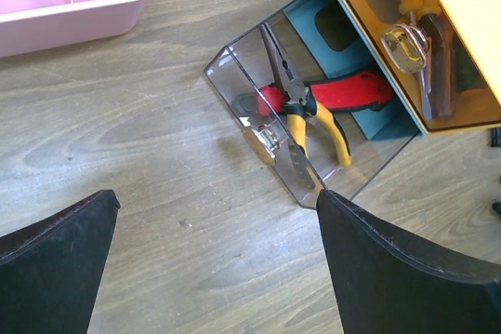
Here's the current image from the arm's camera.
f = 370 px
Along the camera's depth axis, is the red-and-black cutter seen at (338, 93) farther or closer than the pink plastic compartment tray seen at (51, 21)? farther
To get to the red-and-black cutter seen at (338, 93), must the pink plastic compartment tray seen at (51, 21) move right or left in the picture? right
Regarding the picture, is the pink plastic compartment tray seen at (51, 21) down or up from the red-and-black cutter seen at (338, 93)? up
